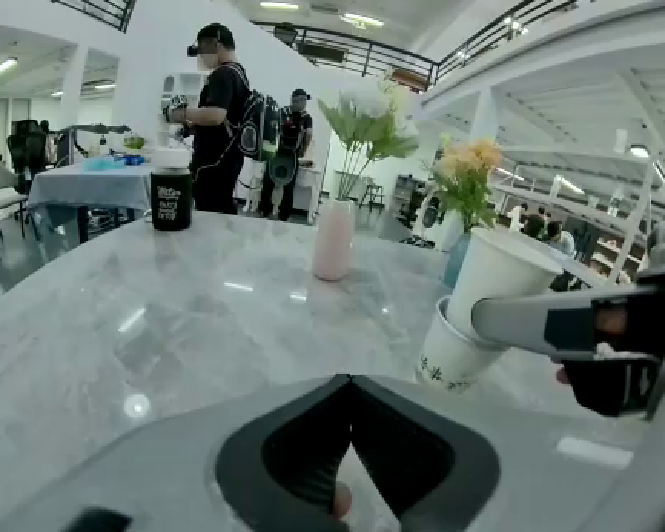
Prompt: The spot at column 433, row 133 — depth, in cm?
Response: 455.8

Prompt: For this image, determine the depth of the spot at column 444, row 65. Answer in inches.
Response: 135.8

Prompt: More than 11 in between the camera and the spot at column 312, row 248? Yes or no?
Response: yes

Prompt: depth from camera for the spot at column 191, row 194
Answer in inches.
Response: 16.9

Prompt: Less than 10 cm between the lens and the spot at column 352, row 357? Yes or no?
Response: no

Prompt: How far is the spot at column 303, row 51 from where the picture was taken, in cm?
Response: 363.3

